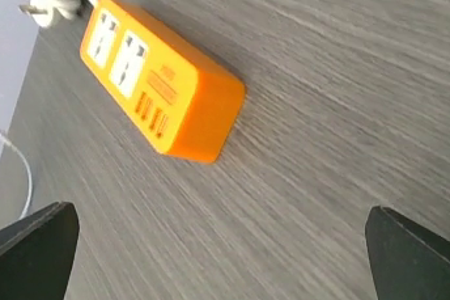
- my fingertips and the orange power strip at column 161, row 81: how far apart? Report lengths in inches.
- The orange power strip at column 161, row 81 is 6 inches away.
